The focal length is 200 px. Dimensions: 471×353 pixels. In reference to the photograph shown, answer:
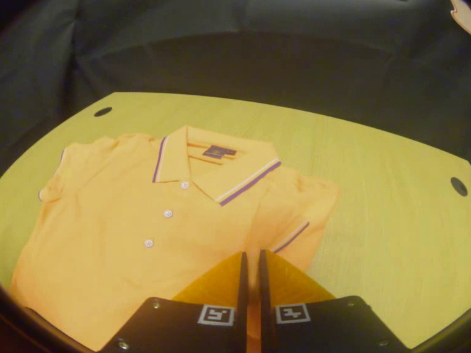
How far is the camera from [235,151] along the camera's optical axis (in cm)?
27.2

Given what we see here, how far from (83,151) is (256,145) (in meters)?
0.31

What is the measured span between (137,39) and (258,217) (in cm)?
60.7

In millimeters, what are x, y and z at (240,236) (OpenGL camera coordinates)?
(4, -66, -184)

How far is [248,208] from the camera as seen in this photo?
8.22 inches

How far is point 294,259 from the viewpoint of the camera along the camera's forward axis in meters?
0.15

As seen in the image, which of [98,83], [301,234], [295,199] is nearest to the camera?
[301,234]

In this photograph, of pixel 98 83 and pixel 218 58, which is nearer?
pixel 218 58

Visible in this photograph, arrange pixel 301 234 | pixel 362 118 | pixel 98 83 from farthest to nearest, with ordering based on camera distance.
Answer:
1. pixel 98 83
2. pixel 362 118
3. pixel 301 234

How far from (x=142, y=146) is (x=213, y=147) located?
0.11 metres

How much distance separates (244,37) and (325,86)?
0.21 m

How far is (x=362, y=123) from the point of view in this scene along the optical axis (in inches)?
13.78

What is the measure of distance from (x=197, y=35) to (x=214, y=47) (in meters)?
0.06

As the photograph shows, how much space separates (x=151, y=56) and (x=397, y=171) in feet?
2.07

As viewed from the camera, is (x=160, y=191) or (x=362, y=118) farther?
(x=362, y=118)

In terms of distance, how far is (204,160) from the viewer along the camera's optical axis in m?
0.26

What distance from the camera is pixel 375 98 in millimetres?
299

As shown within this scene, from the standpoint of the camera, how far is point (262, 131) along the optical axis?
311 mm

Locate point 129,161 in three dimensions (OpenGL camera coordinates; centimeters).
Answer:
(-15.2, 2.2, -25.4)

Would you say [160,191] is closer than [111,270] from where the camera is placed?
No

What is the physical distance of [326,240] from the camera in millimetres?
166

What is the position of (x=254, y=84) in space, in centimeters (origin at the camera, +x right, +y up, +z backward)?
(3.9, 22.7, -38.7)

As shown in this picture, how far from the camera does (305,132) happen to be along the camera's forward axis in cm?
30.5
